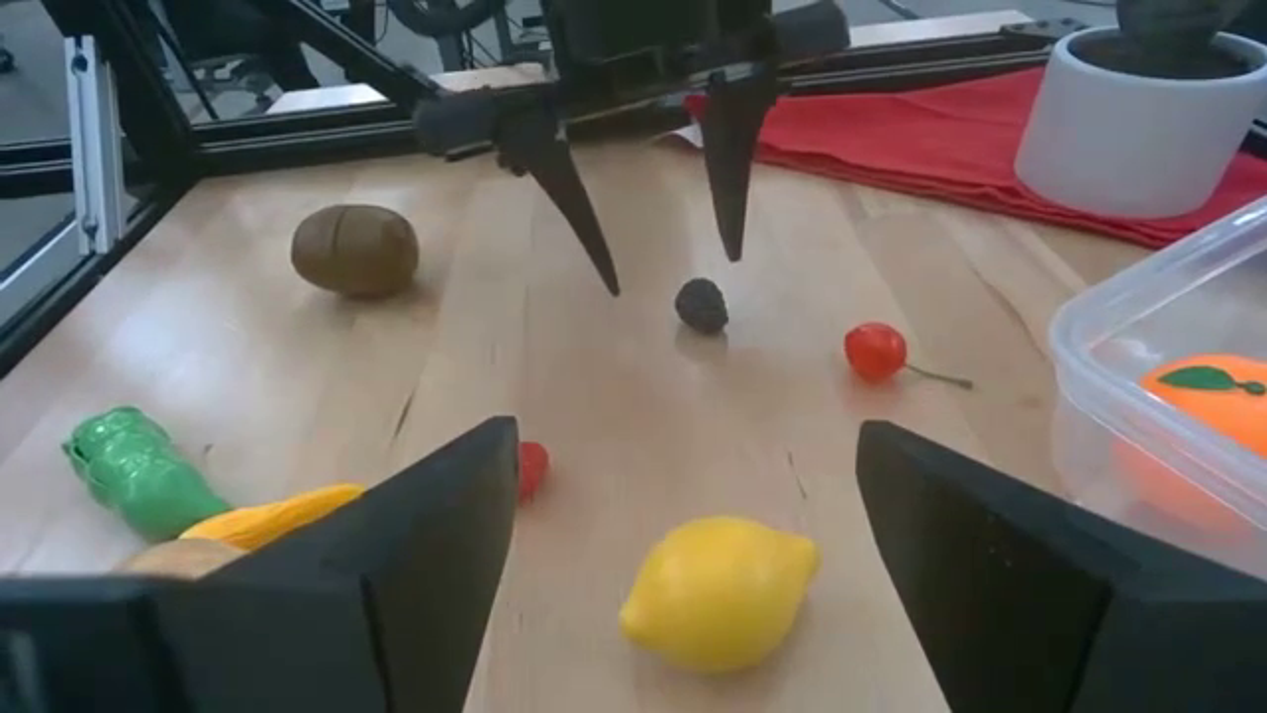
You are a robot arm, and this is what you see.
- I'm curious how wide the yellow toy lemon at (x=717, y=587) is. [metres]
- 0.047m.
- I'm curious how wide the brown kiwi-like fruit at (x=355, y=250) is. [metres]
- 0.065m.
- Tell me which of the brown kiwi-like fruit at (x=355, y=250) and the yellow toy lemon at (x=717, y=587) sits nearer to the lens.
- The yellow toy lemon.
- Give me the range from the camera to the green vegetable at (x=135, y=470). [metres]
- 0.246m.
